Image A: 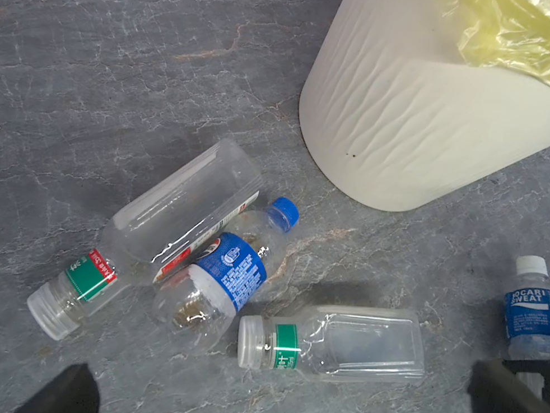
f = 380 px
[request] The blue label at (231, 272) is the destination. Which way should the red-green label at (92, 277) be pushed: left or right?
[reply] right
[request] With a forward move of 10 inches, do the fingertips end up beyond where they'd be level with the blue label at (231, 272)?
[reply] Yes.
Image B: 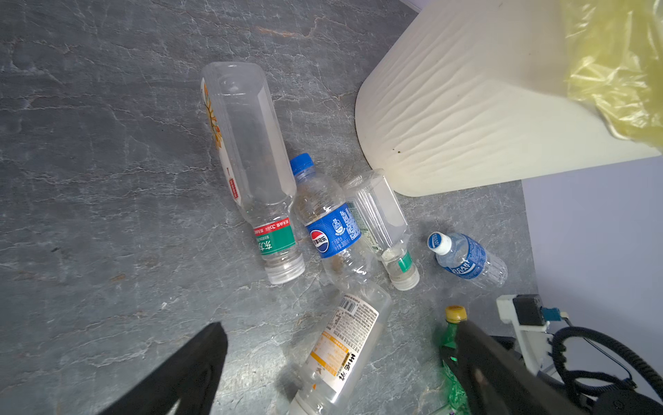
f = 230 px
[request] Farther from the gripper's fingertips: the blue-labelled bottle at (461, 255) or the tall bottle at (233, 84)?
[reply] blue-labelled bottle
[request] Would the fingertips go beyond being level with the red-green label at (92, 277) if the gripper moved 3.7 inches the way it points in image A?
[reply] No.
